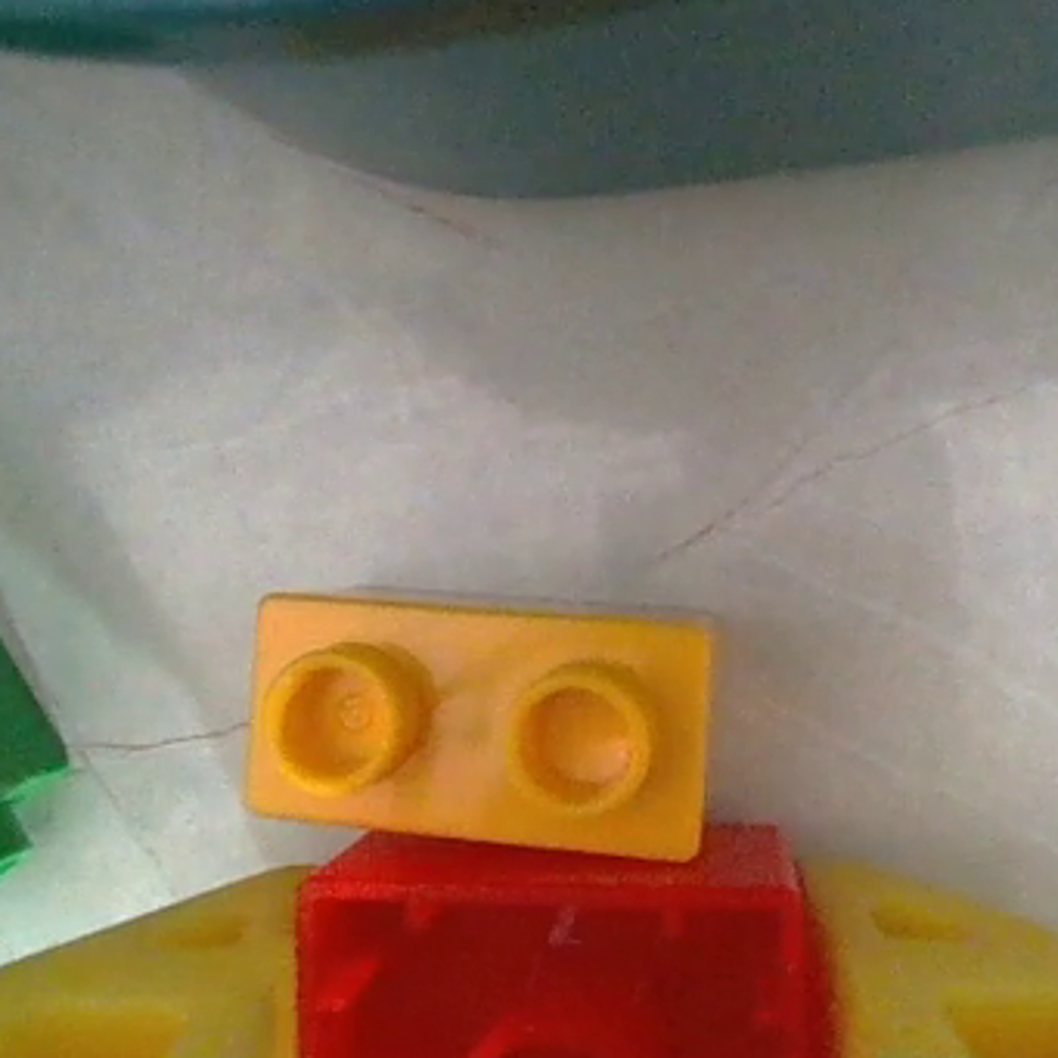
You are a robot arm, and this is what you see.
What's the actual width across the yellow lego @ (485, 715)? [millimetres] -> approximately 15 millimetres
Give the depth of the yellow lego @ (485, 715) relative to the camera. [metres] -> approximately 0.081 metres
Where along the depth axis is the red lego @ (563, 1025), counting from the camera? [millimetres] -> approximately 72 millimetres
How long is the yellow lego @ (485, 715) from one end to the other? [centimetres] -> approximately 3.0 centimetres
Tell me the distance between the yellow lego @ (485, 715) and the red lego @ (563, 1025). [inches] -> approximately 0.8 inches
